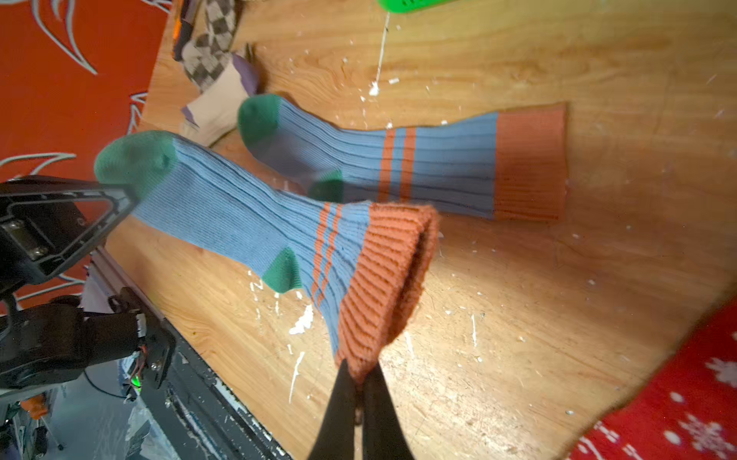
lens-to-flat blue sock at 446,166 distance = 209 mm
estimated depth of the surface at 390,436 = 62 mm
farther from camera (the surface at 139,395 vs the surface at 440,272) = the surface at 139,395
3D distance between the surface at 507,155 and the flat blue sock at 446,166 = 43 mm
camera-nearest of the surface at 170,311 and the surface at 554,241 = the surface at 554,241
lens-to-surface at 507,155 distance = 190 mm
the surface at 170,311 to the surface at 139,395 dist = 138 mm
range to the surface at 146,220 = 216 mm
